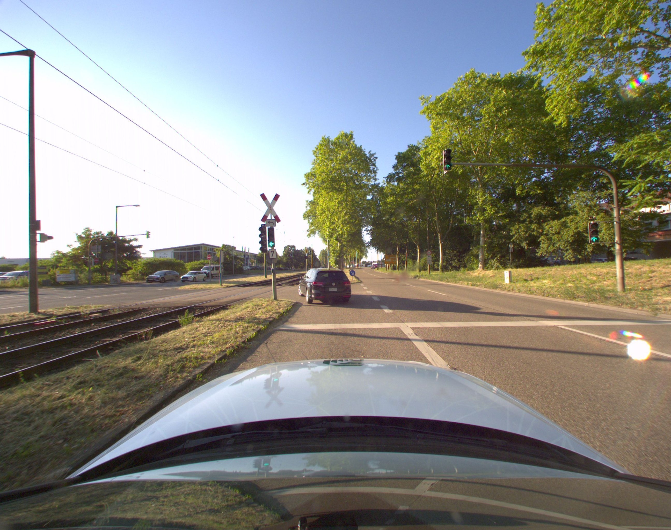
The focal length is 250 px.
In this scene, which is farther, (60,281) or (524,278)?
(60,281)

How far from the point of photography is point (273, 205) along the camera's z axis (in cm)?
1055

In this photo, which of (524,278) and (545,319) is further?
(524,278)

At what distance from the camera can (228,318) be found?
697 cm

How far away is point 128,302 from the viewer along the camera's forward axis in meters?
12.8

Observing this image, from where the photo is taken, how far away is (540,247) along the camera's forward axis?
24.1 metres

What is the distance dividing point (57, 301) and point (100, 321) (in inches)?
416

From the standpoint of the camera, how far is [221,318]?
712cm

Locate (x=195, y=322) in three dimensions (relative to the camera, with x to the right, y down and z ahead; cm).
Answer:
(-410, 165, 713)

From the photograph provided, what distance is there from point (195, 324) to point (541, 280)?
1826 centimetres

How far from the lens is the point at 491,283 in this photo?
1635 cm

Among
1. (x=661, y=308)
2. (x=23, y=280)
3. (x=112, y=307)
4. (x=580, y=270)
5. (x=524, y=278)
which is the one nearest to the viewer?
(x=661, y=308)

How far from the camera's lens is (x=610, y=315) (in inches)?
290

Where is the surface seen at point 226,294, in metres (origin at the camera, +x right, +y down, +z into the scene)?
(-6.70, 1.82, 14.78)

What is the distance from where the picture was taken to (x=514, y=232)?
75.8 feet

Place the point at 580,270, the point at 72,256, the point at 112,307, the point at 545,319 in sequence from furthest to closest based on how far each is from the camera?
the point at 72,256 → the point at 580,270 → the point at 112,307 → the point at 545,319

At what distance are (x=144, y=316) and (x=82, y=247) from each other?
1309 inches

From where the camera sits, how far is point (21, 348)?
5475 millimetres

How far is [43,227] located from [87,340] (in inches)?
291

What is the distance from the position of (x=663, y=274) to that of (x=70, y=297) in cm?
3248

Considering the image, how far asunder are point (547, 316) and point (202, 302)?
13203 mm

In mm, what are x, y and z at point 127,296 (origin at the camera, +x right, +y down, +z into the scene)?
(-13508, 2080, 15959)

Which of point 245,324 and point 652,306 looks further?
point 652,306
